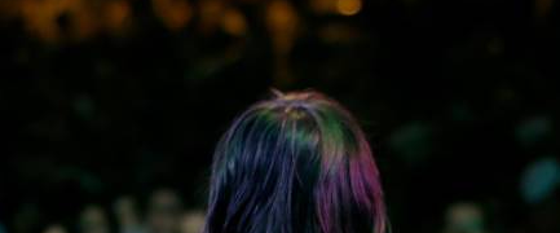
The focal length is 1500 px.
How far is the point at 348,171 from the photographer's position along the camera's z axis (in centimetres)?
216

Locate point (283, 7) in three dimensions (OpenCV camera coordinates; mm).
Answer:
(46, -1298, 17849)

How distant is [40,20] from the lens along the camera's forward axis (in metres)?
18.0

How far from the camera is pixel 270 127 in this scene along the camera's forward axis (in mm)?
2172

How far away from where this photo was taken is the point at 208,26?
51.1 feet

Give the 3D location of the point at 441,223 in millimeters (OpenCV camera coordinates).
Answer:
(911, 602, 8450)

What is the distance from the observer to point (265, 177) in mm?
2149

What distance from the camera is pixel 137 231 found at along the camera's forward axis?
7.82 meters

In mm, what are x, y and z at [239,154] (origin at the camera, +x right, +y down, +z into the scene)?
(-58, 55, 2175)

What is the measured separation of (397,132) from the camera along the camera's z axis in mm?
10250

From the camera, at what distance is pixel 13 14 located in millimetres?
16645

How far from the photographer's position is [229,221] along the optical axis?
7.15 feet
